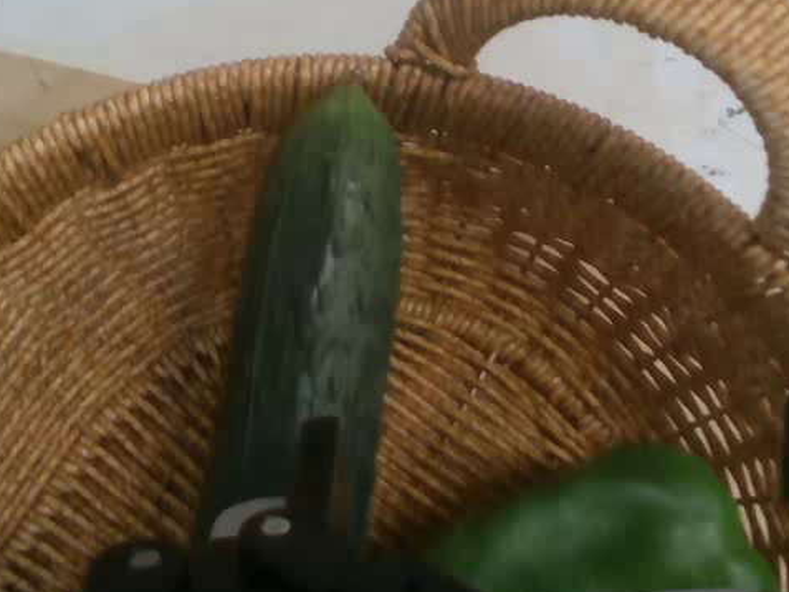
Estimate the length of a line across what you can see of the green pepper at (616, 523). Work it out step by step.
True size ≈ 6.6 cm
Edges: (447, 532), (742, 517)
Apparent size = sqrt((742 - 447)^2 + (532 - 517)^2) = 295 px
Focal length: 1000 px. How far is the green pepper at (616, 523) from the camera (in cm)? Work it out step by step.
Distance = focal length * true size / apparent size = 1000 * 6.6 / 295 = 22.4 cm
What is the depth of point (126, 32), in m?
0.325
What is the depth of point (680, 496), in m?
0.224
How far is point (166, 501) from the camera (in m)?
0.281
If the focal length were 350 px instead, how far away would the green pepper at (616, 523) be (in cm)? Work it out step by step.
Distance = focal length * true size / apparent size = 350 * 6.6 / 295 = 7.8 cm
